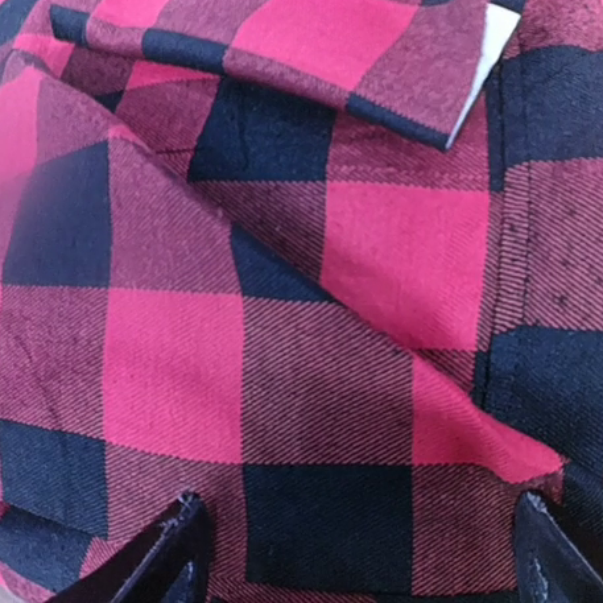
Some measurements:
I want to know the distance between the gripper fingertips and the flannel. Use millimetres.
about 64 millimetres
